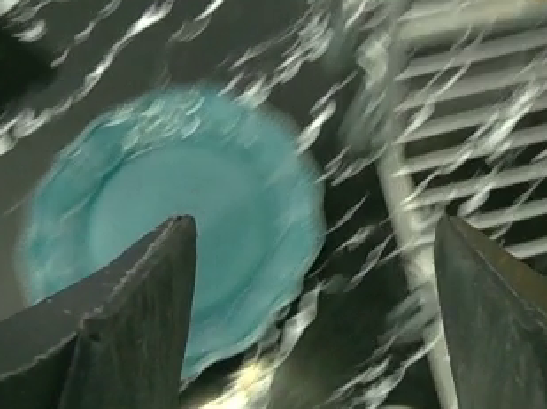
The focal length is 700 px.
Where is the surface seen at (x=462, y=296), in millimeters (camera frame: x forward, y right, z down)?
(120, 33, 16)

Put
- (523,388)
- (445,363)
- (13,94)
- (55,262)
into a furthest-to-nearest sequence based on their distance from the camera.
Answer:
(55,262)
(445,363)
(13,94)
(523,388)

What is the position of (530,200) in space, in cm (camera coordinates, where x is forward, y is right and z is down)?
(46.3, 17.5, -0.2)

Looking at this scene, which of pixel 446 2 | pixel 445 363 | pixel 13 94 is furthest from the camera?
pixel 446 2

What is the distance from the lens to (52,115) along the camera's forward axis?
0.56 metres

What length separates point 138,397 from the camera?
107 mm

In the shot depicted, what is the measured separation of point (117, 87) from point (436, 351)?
31.5 cm

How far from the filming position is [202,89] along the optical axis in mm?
542

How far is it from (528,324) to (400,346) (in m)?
0.37

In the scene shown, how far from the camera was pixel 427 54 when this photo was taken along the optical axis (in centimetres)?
51.9

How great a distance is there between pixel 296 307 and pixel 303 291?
0.01m

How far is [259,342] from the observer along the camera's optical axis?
462 mm

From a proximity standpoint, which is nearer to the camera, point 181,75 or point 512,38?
point 512,38

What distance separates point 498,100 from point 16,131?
1.222 ft

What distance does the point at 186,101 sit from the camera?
1.686 feet

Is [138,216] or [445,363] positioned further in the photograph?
[138,216]

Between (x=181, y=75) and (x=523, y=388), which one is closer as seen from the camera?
(x=523, y=388)

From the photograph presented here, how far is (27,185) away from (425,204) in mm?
298

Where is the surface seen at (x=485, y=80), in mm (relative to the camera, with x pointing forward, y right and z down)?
(502, 158, -92)

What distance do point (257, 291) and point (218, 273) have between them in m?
0.03

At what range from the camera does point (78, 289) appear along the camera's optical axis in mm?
105

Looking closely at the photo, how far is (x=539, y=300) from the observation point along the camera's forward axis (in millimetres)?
96

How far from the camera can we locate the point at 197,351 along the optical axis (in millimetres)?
443
